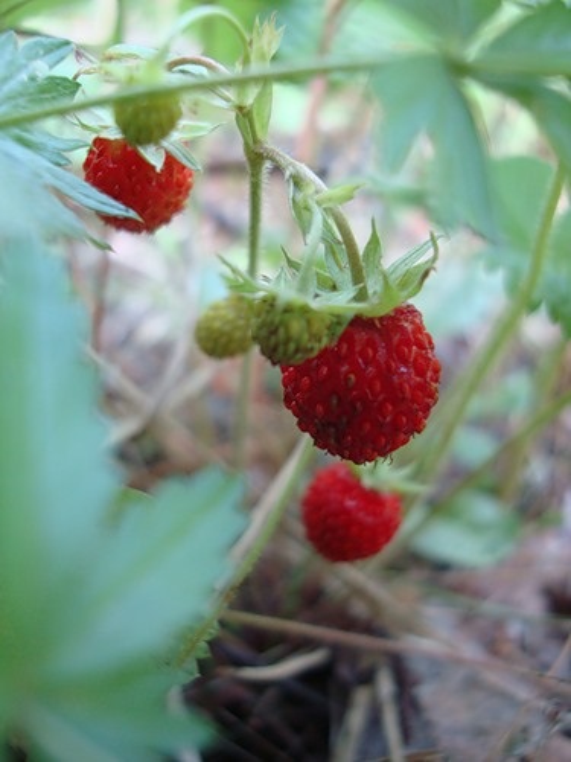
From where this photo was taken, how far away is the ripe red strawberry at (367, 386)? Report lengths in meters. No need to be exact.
about 0.12 m
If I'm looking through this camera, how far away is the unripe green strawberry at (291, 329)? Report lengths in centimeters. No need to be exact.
about 12 cm
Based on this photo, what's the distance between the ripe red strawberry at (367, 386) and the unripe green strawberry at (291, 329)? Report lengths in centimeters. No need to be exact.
about 1 cm
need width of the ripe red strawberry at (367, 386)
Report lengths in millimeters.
about 13 mm
